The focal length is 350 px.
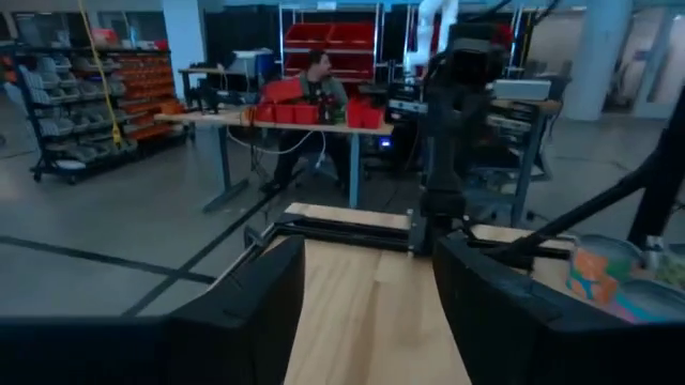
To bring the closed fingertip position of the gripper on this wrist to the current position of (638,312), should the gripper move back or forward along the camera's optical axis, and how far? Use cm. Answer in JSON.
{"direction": "forward", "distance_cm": 19.1}

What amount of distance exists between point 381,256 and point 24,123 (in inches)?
162.72

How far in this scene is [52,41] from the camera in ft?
10.804

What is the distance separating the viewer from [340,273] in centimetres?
68.1

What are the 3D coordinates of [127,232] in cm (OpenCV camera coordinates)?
(-157.5, 27.0, 249.7)

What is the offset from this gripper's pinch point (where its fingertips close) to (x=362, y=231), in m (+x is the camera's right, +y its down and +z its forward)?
(0.031, 0.066, 0.708)

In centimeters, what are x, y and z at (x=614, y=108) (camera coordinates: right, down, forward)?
(417.4, -134.5, 529.4)

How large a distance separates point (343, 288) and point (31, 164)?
14.991ft

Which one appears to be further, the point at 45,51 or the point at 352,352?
the point at 45,51

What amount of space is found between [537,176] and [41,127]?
4275mm

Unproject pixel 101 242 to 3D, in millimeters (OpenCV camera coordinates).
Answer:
(-1691, 325, 2382)

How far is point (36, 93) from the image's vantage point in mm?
3079

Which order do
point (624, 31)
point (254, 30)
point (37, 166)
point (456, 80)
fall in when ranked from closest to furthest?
point (456, 80) < point (37, 166) < point (254, 30) < point (624, 31)

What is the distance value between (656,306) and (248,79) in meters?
4.225

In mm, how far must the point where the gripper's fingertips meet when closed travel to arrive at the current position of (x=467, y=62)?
388

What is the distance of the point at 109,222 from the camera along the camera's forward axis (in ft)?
8.619

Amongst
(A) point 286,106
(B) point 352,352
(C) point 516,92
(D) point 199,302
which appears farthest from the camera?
(A) point 286,106

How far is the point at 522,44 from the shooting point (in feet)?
12.092

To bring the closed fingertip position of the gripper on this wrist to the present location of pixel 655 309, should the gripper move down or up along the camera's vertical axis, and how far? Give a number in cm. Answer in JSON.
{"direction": "down", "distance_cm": 8.1}

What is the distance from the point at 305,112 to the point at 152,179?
2084 millimetres

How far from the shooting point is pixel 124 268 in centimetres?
210.1

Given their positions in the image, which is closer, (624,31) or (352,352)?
(352,352)

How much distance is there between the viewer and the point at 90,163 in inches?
137.22

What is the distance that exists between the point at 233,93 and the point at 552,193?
293.3 cm

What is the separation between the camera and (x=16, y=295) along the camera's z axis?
72.96 inches

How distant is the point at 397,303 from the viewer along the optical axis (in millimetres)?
603

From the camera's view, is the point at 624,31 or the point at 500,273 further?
the point at 624,31
